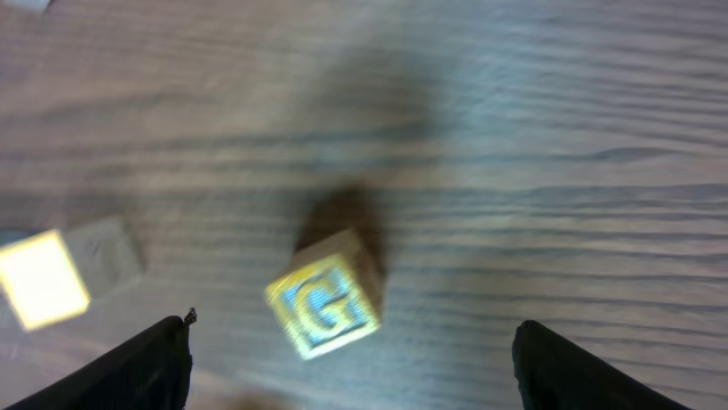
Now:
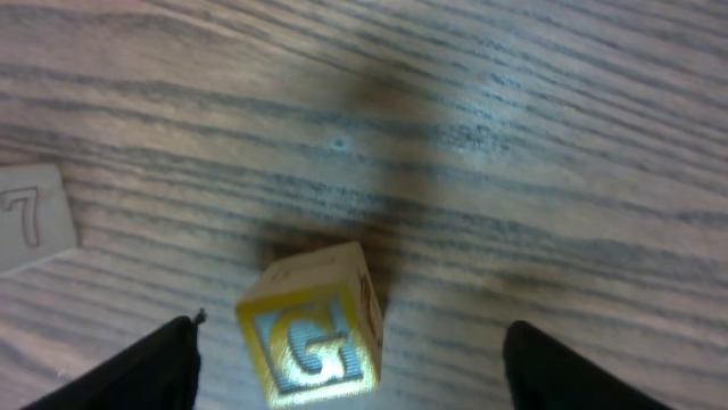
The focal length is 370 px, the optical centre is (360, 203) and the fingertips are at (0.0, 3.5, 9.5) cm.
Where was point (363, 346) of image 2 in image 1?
[362, 300]
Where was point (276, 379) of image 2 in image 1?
[306, 337]
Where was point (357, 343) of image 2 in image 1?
[358, 299]
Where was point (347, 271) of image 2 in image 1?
[343, 249]
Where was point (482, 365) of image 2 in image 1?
[472, 305]
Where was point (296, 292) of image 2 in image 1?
[307, 269]
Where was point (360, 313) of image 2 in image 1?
[356, 277]
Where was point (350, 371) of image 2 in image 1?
[356, 321]
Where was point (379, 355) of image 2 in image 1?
[379, 308]
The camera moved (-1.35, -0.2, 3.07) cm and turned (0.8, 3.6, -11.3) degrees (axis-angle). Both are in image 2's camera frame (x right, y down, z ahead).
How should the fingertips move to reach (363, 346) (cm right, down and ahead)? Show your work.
In image 1: (362, 300)
Lens distortion: small
Without the rotation = (362, 300) rotated by (-0.8, -3.6, 11.3) degrees = (319, 302)
Disparity in x = 319 - 363 = -44 px
Pixels from centre = 319 - 360 = -41 px
Depth = (focal length · move right - pixels from centre · move ahead) / disparity = (370 · (-1.35) - (-41) · 3.07) / (-44) = (-499.5 - (-125.87)) / (-44) = -373.63 / (-44) = 8.5 cm
Right of the camera = (x - centre x) · depth / focal length = (363 - 360) · 8.5 / 370 = 0.1 cm
Down from the camera = (y - centre y) · depth / focal length = (346 - 203) · 8.5 / 370 = 3.3 cm
Offset = (right, down, depth) - fingertips = (0.1, 3.3, 8.5) - (0.0, 3.5, 9.5) = (0.1, -0.2, -1.0) cm
Between the fingers? yes
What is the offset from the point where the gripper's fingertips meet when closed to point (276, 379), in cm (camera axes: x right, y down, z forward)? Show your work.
In image 1: (306, 337)
Lens distortion: small
Without the rotation = (306, 337) rotated by (-0.8, -3.6, 11.3) degrees = (255, 329)
Disparity in y = 329 - 379 = -50 px
Pixels from centre = 329 - 203 = 126 px
Depth = (focal length · move down - pixels from centre · move ahead) / disparity = (370 · (-0.2) - 126 · 3.07) / (-50) = (-74 - 386.82) / (-50) = -460.82 / (-50) = 9.2 cm
Right of the camera = (x - centre x) · depth / focal length = (276 - 360) · 9.2 / 370 = -2.1 cm
Down from the camera = (y - centre y) · depth / focal length = (379 - 203) · 9.2 / 370 = 4.4 cm
Offset = (right, down, depth) - fingertips = (-2.1, 4.4, 9.2) - (0.0, 3.5, 9.5) = (-2.1, 0.9, -0.3) cm
Between the fingers? maybe
